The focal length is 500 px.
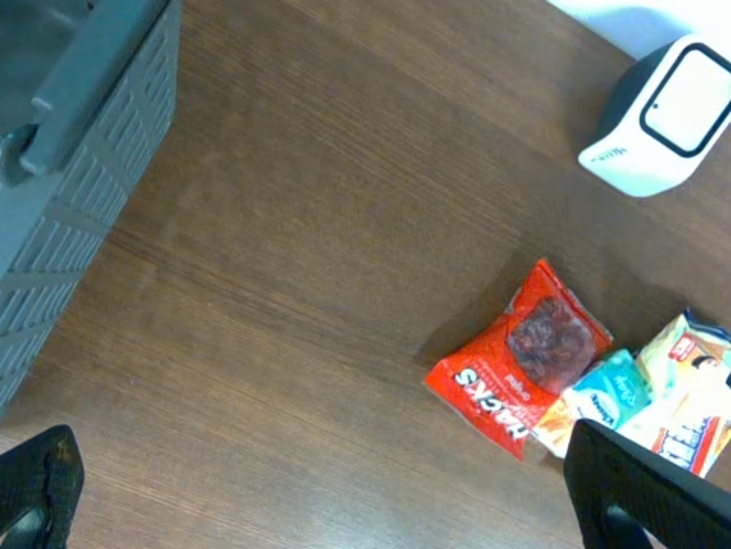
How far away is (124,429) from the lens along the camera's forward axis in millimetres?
398

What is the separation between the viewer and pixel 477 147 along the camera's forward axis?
0.499m

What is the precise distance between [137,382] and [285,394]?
12.6 centimetres

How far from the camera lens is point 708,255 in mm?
570

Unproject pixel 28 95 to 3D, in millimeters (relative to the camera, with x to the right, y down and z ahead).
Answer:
(-261, -139, 361)

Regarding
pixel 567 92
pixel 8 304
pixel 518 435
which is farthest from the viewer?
pixel 567 92

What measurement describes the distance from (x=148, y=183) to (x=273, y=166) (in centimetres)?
10.9

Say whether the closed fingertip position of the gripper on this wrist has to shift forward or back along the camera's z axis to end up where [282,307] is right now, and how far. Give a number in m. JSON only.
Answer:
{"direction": "forward", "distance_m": 0.344}

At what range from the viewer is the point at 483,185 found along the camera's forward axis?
49.9cm

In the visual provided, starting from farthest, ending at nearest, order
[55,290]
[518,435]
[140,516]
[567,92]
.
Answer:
1. [567,92]
2. [518,435]
3. [140,516]
4. [55,290]

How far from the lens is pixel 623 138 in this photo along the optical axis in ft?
1.557

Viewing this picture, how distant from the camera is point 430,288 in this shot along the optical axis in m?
0.479

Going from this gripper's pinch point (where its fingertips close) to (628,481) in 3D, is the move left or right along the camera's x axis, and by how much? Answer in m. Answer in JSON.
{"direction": "right", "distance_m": 0.050}

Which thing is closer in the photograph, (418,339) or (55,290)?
(55,290)

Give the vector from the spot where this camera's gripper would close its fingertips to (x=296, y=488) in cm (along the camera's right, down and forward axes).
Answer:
(-5.4, 15.7, 34.0)

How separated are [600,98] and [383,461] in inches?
17.16

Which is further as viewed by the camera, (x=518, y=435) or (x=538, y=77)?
(x=538, y=77)

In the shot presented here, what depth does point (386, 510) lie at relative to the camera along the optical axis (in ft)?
1.500

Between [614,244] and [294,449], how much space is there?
38.7cm

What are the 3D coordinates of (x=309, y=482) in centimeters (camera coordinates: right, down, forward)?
(-5.0, 18.6, 43.9)

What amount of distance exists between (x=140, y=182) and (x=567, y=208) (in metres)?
0.415

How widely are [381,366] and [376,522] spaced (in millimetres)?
142

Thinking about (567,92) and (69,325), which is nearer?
(69,325)

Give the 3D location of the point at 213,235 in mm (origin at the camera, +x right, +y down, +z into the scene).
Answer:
(-133, -34, 425)

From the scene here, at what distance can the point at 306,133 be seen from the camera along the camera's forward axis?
17.82 inches

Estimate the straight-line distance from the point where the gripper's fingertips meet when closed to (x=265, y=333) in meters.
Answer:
0.349

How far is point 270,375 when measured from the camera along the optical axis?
433mm
